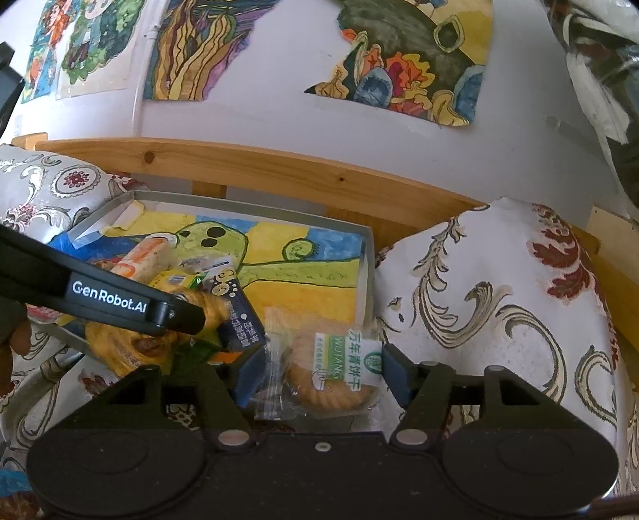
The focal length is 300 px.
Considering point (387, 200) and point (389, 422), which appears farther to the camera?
point (387, 200)

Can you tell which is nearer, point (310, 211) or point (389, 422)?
point (389, 422)

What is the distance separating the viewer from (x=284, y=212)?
14.57 inches

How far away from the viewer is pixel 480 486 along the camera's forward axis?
3.6 cm

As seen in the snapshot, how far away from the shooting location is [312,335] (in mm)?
131

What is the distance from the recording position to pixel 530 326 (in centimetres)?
15.0

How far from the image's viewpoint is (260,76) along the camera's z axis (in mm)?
382

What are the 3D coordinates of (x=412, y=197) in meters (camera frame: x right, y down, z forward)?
(0.111, -0.076, 0.348)

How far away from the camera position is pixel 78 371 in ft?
0.56

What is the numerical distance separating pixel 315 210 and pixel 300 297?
0.13 metres

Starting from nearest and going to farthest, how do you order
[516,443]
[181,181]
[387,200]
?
[516,443], [387,200], [181,181]

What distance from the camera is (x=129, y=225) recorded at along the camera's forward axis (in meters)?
0.36

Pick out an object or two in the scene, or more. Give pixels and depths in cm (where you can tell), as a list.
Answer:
- clear-wrapped round biscuit [332,373]
- floral cushion [502,302]: 17.3 cm

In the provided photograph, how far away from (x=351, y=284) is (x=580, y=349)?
22.5 cm

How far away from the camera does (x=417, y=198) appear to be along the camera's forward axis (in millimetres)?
348

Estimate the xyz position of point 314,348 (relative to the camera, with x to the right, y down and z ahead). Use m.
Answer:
(-0.002, 0.038, 0.127)

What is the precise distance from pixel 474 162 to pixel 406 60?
175mm

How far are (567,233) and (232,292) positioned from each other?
1.013 ft
